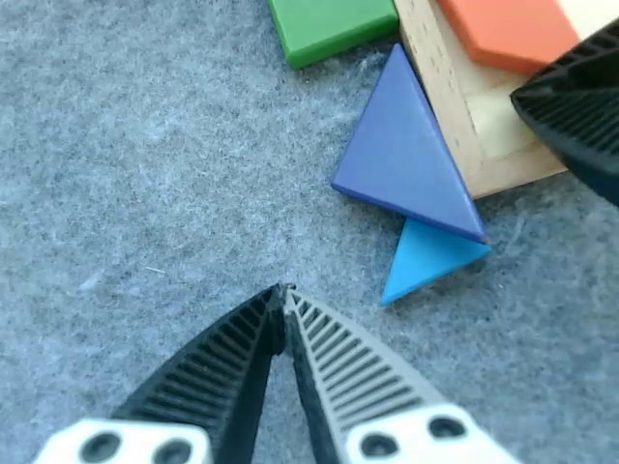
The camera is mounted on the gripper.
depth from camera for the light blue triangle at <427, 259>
roughly 4.8 inches
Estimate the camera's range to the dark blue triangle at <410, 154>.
roughly 4.7 inches
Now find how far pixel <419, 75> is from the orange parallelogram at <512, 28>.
roughly 1.1 inches
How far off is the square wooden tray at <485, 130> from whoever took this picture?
roughly 4.9 inches
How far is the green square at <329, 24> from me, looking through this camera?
roughly 5.2 inches
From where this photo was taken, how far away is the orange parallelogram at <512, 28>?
roughly 4.8 inches
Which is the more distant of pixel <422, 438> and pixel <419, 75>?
pixel <419, 75>
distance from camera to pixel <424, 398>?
roughly 3.2 inches
